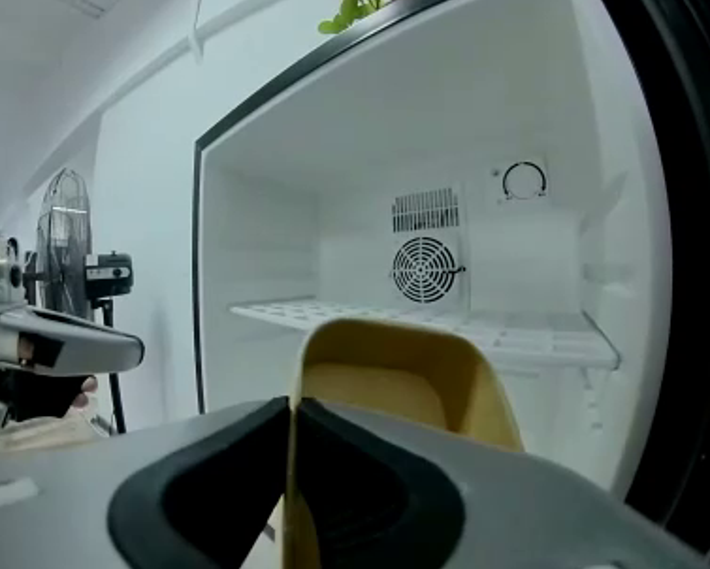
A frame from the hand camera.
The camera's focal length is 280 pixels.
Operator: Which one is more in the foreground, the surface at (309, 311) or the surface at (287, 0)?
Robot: the surface at (309, 311)
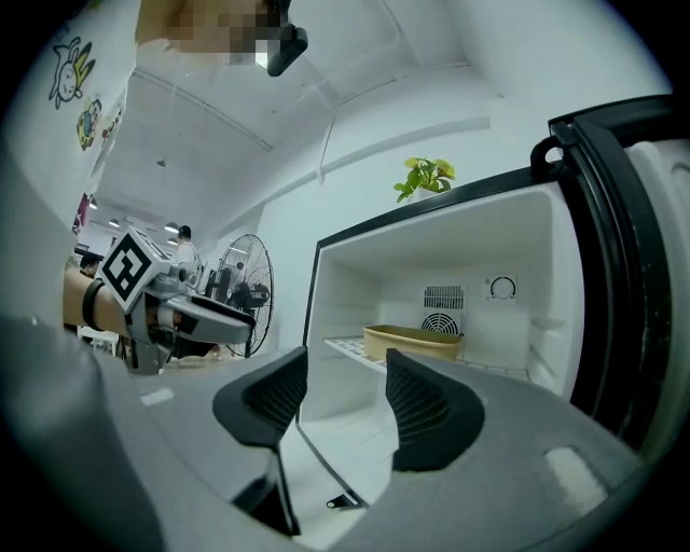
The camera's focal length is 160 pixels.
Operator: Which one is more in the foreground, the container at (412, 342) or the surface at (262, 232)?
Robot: the container at (412, 342)
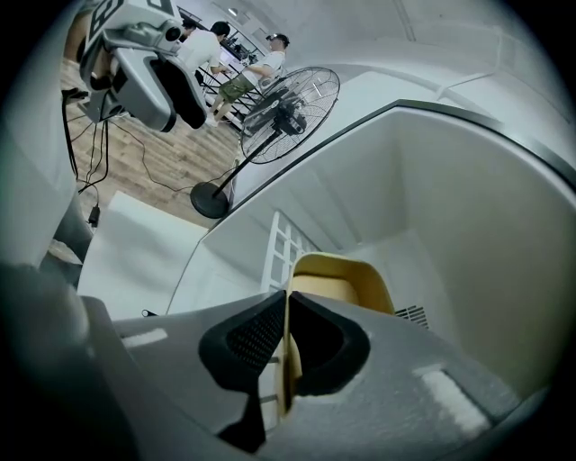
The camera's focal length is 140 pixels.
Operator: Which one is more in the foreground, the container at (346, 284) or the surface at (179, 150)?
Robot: the container at (346, 284)
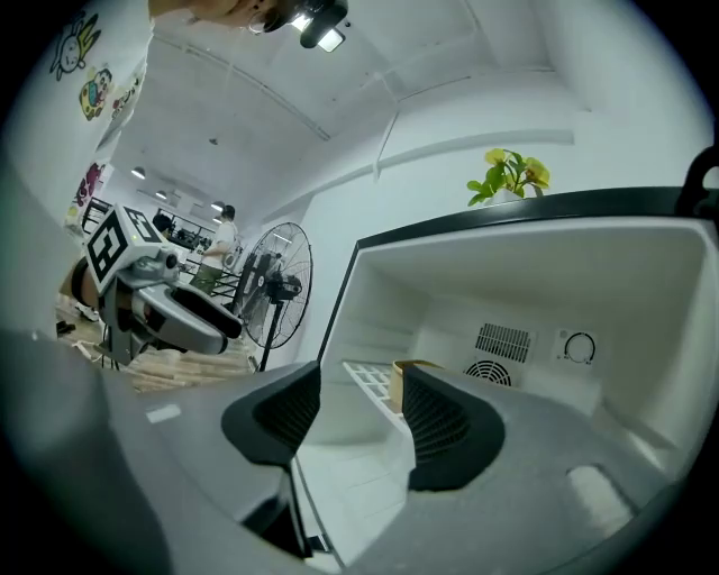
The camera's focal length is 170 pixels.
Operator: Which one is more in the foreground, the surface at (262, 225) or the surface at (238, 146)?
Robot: the surface at (238, 146)
